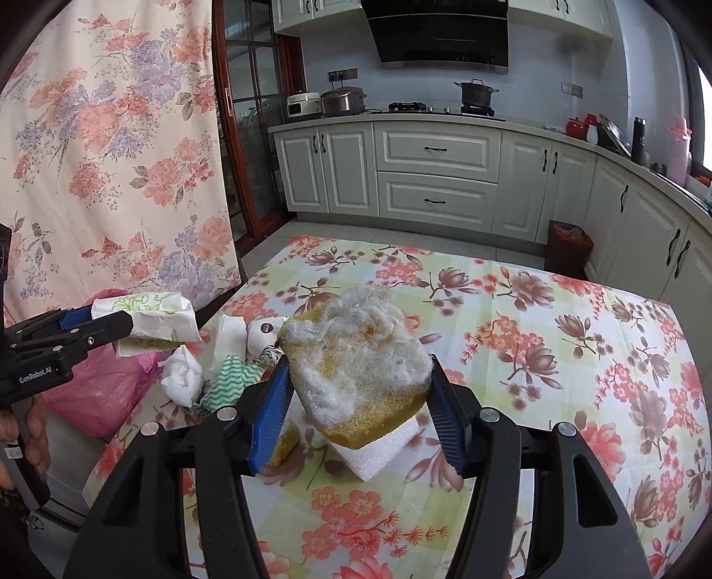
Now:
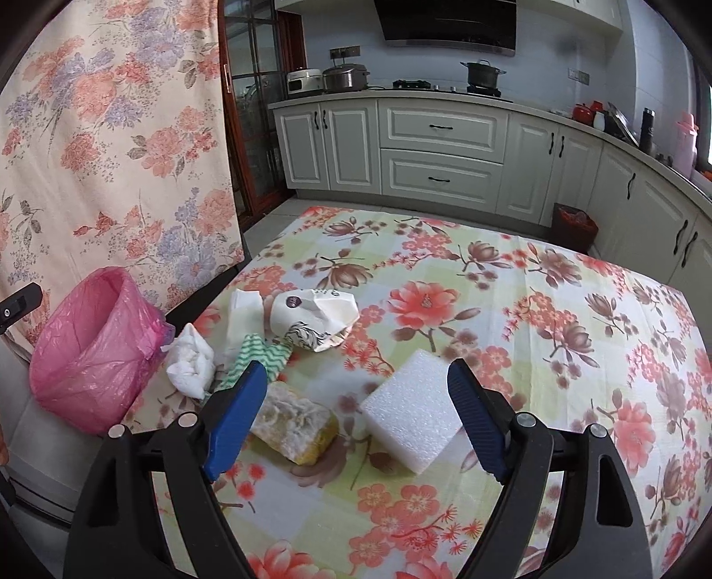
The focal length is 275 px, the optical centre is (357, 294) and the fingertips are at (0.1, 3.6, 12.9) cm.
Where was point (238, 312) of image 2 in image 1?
[224, 335]
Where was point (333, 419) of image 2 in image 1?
[293, 429]
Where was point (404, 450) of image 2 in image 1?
[355, 458]
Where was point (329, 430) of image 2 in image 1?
[290, 438]
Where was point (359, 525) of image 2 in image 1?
[312, 521]
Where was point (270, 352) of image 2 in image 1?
[246, 370]
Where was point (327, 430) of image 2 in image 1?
[288, 438]
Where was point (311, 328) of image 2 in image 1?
[280, 351]
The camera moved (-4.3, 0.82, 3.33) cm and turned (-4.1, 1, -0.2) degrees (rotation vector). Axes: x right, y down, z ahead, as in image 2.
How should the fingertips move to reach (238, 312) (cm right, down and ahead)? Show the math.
Same point in image 1: (224, 335)
Lens distortion: too large to triangulate
Depth ≈ 27.6 cm
Right of the camera ≈ -12.8 cm
Down from the camera ≈ 1.9 cm
Offset = (right, down, depth) - fingertips = (-12.8, 1.9, 27.6) - (0.1, 3.6, 12.9) = (-12.9, -1.7, 14.7) cm
Would closing now pinch that exact spot? no
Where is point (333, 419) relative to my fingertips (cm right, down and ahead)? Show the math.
Same point in image 1: (293, 429)
Lens distortion: too large to triangulate
Depth ≈ 19.1 cm
Right of the camera ≈ -1.8 cm
Down from the camera ≈ 9.4 cm
Offset = (right, down, depth) - fingertips = (-1.8, 9.4, 19.1) - (0.1, 3.6, 12.9) = (-1.9, 5.8, 6.2) cm
Would closing now pinch that exact spot? no
